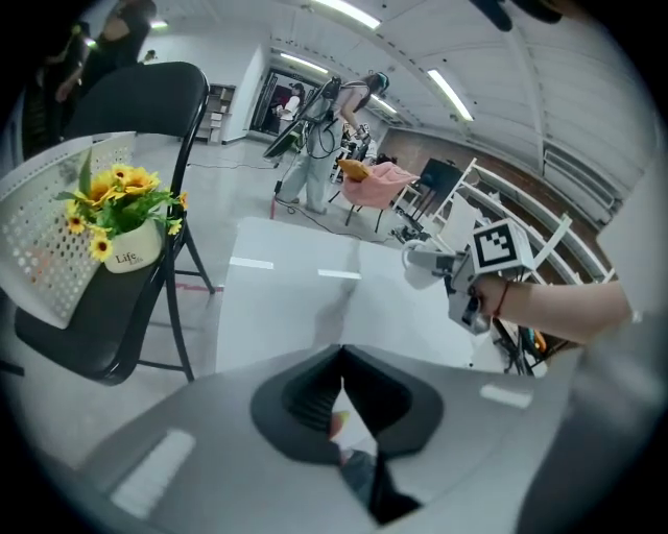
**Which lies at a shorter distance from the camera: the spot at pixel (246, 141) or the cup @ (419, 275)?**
The cup @ (419, 275).

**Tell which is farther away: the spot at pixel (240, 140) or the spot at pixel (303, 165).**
The spot at pixel (240, 140).

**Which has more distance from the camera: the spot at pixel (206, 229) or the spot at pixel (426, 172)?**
The spot at pixel (426, 172).

